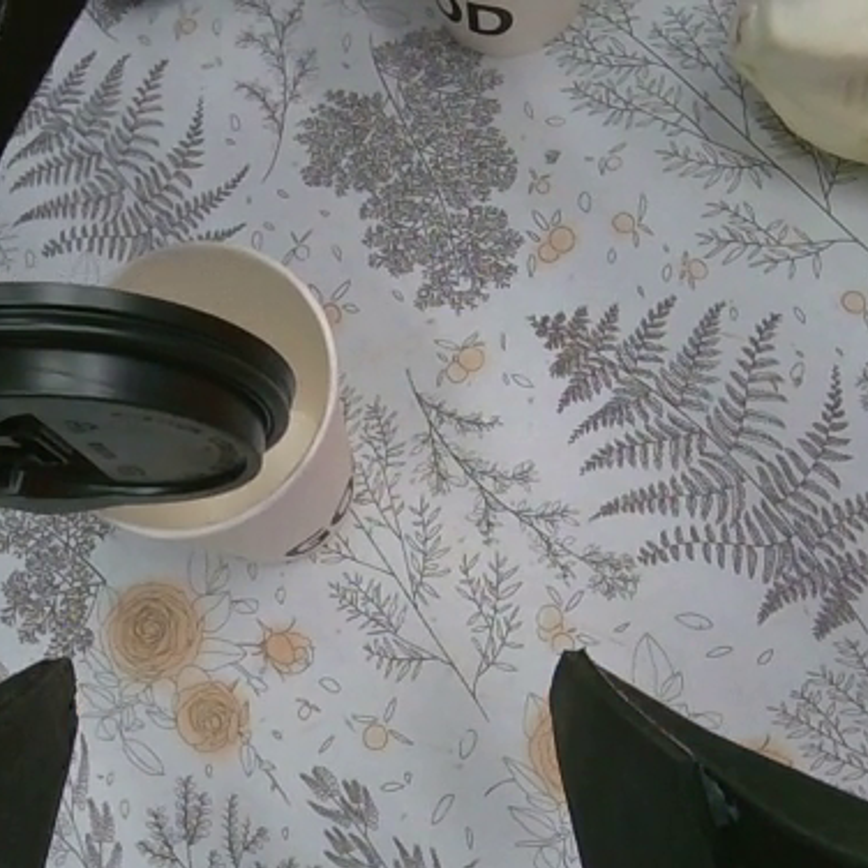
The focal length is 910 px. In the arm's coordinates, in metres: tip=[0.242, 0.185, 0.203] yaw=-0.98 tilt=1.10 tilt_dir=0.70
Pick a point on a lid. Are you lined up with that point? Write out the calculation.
Lid: pixel (35, 398)
Spot straight below the gripper: (423, 729)
Error right in the picture ≈ -0.048 m
Error up in the picture ≈ 0.048 m
Picture right, in the arm's axes = (cos(yaw), sin(yaw)) = (cos(-0.98), sin(-0.98)) = (0.557, -0.830)
Picture up, in the arm's axes = (-sin(yaw), cos(yaw)) = (0.830, 0.557)
Move = error right × picture right + error up × picture up = -0.048 × (0.557, -0.830) + 0.048 × (0.830, 0.557) = (0.013, 0.067) m
New position = tip + move = (0.242, 0.185) + (0.013, 0.067) = (0.255, 0.252) m
Distance to move = √(0.013² + 0.067²) = 0.068 m
Lined up (within 0.02 m)? 0.068 ≥ 0.02, so no
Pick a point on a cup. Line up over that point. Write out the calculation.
Cup: pixel (278, 518)
Spot straight below the gripper: (423, 729)
Error right in the picture ≈ -0.035 m
Error up in the picture ≈ 0.058 m
Picture right, in the arm's axes = (cos(yaw), sin(yaw)) = (cos(-0.98), sin(-0.98)) = (0.557, -0.830)
Picture up, in the arm's axes = (-sin(yaw), cos(yaw)) = (0.830, 0.557)
Move = error right × picture right + error up × picture up = -0.035 × (0.557, -0.830) + 0.058 × (0.830, 0.557) = (0.029, 0.061) m
New position = tip + move = (0.242, 0.185) + (0.029, 0.061) = (0.271, 0.246) m
Distance to move = √(0.029² + 0.061²) = 0.068 m
Lined up to begin with (within 0.02 m)? 0.068 ≥ 0.02, so no
